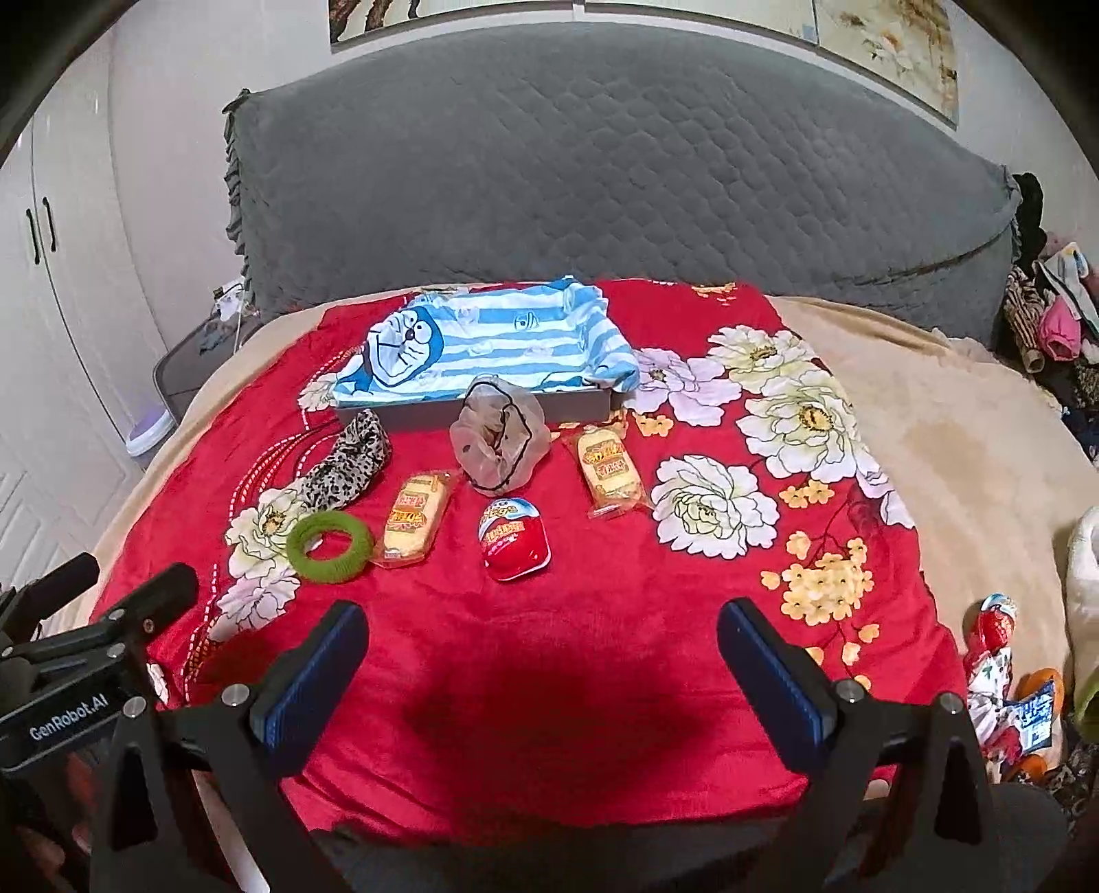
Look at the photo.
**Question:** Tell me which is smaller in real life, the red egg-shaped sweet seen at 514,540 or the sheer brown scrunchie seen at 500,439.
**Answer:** The red egg-shaped sweet.

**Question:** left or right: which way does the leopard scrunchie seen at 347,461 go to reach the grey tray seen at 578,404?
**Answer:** Right.

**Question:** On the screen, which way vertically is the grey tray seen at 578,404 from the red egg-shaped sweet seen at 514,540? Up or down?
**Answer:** Up.

